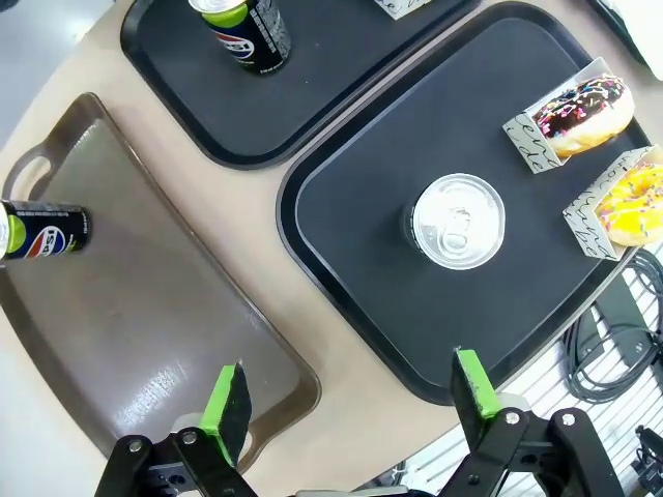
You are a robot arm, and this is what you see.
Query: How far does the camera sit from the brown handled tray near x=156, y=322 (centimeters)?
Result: Roughly 33.7 centimeters from the viewpoint.
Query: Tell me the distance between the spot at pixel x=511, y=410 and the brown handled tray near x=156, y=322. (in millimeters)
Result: Around 329 millimeters, point to point.
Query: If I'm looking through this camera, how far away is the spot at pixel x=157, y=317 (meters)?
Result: I'd estimate 0.336 meters.
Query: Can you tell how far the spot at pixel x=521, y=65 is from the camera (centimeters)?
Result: Estimated at 28.6 centimeters.
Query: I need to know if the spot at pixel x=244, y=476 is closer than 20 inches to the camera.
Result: Yes.
